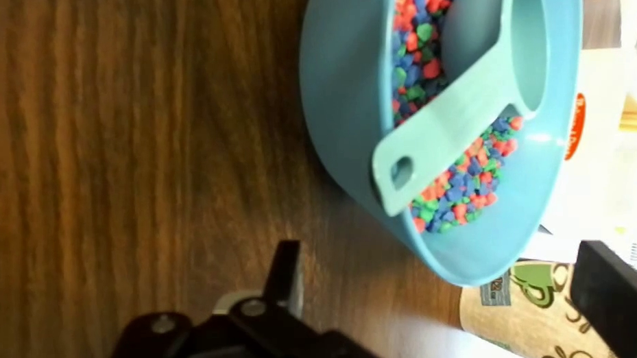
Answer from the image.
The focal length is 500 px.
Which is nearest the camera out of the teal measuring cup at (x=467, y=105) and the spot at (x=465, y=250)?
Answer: Looks like the teal measuring cup at (x=467, y=105).
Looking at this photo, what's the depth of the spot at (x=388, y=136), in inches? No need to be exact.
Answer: Its depth is about 5 in.
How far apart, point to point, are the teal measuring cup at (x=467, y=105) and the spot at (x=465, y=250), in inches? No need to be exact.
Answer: The distance is about 3 in.
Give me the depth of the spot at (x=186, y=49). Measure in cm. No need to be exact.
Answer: About 16 cm.
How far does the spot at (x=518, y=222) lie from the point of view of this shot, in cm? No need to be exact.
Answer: Close to 24 cm.
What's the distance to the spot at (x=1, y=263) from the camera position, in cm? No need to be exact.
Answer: Somewhere near 13 cm.
